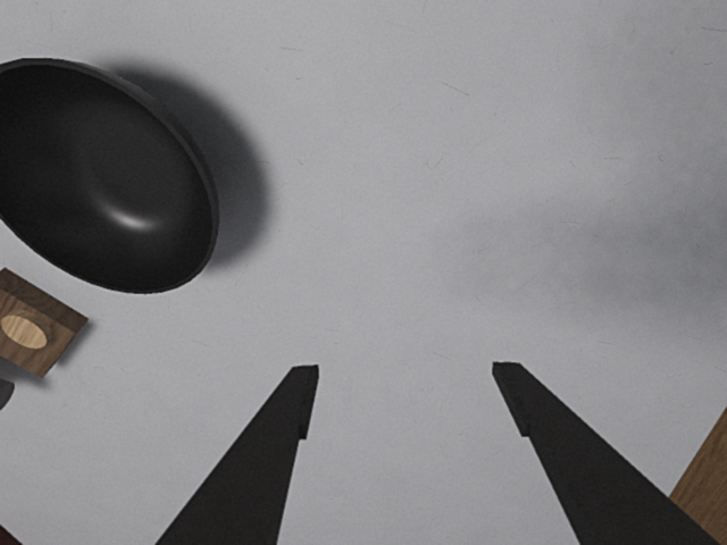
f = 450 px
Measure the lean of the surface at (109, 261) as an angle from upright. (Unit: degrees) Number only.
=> 29
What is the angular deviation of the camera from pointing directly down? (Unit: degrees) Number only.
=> 37
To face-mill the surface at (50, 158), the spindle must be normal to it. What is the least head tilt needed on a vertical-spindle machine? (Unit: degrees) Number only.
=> 39
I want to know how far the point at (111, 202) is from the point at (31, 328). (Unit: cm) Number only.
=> 14.1
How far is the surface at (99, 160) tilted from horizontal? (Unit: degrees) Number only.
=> 0
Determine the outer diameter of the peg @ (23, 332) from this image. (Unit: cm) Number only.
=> 3.5
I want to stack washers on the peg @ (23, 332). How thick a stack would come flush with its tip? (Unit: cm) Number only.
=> 0.7
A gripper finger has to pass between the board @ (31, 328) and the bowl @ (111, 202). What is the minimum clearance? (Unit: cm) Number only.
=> 9.4
